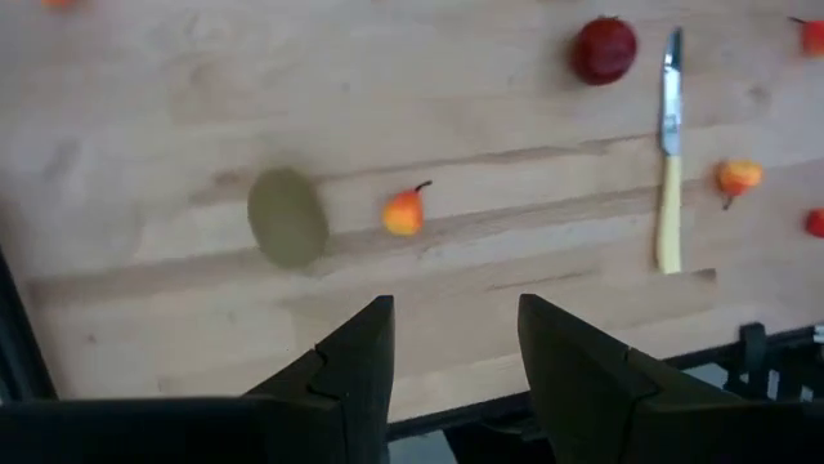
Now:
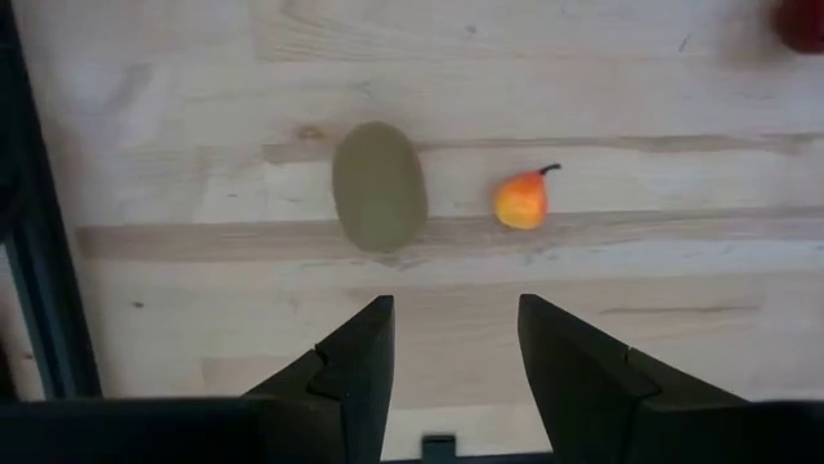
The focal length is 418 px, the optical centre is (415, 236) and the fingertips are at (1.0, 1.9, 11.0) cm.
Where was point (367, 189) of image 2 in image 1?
[276, 221]
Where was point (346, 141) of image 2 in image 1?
[257, 183]
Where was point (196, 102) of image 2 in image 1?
[124, 164]
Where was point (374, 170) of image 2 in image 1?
[280, 206]
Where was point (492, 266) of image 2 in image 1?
[391, 266]
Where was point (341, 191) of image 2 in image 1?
[258, 223]
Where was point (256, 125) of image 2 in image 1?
[180, 178]
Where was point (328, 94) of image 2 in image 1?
[238, 147]
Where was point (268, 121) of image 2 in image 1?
[190, 174]
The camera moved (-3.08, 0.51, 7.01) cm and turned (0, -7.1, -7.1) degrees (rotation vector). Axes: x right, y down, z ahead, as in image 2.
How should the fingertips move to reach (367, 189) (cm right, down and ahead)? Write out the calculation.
In image 1: (276, 221)
Lens distortion: small
Corrected for the turn = (276, 221) rotated by (0, 7.1, 7.1) degrees = (334, 208)
Disparity in x = 334 - 367 = -33 px
Pixels from centre = 334 - 415 = -81 px
Depth = (focal length × move right - pixels from centre × move ahead) / disparity = (418 × (-3.08) - (-81) × 7.01) / (-33) = (-1287.44 - (-567.81)) / (-33) = -719.63 / (-33) = 21.8 cm
Right of the camera = (x - centre x) × depth / focal length = (367 - 415) × 21.8 / 418 = -2.5 cm
Down from the camera = (y - centre y) × depth / focal length = (189 - 236) × 21.8 / 418 = -2.5 cm
From the fingertips = (right, down, depth) - fingertips = (-2.5, -2.5, 21.8) - (1.0, 1.9, 11.0) = (-3.5, -4.4, 10.8) cm
Between the fingers? no
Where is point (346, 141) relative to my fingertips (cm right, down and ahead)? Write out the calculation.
In image 1: (257, 183)
Lens distortion: small
Corrected for the turn = (257, 183) rotated by (0, 7.1, 7.1) degrees = (321, 170)
Disparity in y = 170 - 141 = 29 px
Pixels from centre = 170 - 236 = -66 px
Depth = (focal length × move down - pixels from centre × move ahead) / disparity = (418 × 0.51 - (-66) × 7.01) / 29 = (213.18 - (-462.66)) / 29 = 675.84 / 29 = 23.3 cm
Right of the camera = (x - centre x) × depth / focal length = (346 - 415) × 23.3 / 418 = -3.8 cm
Down from the camera = (y - centre y) × depth / focal length = (141 - 236) × 23.3 / 418 = -5.3 cm
From the fingertips = (right, down, depth) - fingertips = (-3.8, -5.3, 23.3) - (1.0, 1.9, 11.0) = (-4.8, -7.2, 12.3) cm
Between the fingers? no
